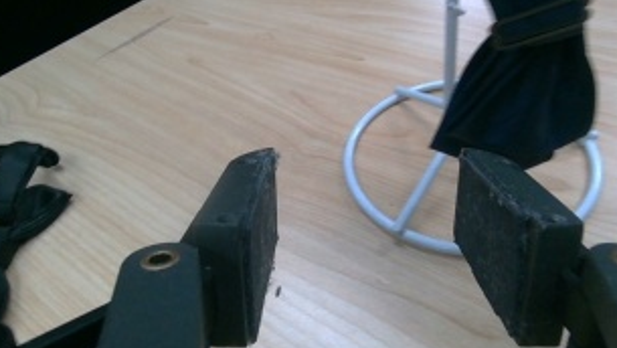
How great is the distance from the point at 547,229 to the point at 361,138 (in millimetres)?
203

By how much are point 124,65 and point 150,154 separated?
139 mm

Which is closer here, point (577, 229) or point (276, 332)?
point (577, 229)

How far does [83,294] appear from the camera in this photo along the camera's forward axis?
227mm

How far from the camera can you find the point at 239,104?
1.047 ft

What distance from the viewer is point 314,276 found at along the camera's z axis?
0.208 metres

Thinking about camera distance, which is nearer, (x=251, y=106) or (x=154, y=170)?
(x=154, y=170)

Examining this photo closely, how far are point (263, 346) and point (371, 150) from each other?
0.409 ft

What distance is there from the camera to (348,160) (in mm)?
251

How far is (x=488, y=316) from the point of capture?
0.179 meters

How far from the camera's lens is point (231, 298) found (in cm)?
7.5

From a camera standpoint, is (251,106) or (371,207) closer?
(371,207)

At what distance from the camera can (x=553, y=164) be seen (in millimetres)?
225

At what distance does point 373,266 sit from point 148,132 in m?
0.193

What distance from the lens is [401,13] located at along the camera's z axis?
371 mm

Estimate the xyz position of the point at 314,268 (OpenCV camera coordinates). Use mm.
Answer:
(3, 45, 211)

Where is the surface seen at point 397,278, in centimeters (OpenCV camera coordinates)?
(4.1, 4.7, 19.9)
